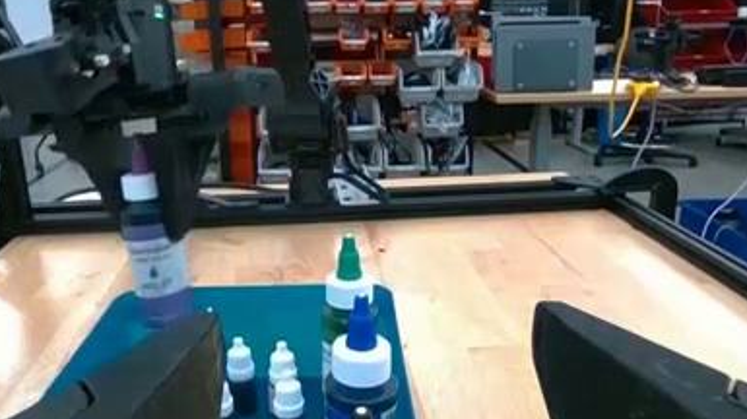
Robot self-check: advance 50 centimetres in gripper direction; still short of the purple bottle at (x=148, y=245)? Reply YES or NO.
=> NO
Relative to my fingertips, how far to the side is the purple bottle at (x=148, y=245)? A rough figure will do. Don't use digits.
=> left: eleven centimetres
